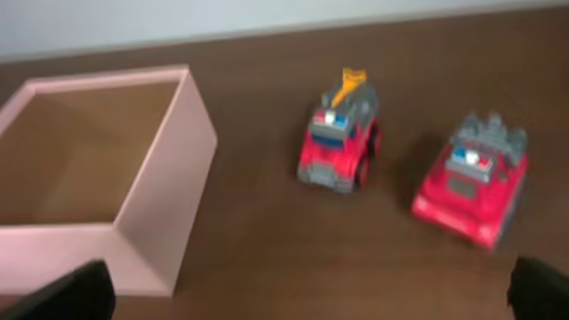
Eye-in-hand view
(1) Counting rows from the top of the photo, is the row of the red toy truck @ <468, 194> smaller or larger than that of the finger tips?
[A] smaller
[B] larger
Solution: A
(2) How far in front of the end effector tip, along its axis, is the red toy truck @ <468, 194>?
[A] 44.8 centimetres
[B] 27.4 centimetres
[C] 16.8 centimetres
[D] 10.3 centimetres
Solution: C
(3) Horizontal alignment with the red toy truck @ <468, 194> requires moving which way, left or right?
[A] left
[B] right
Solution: B
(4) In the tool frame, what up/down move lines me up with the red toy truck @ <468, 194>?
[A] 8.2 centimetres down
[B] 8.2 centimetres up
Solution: A
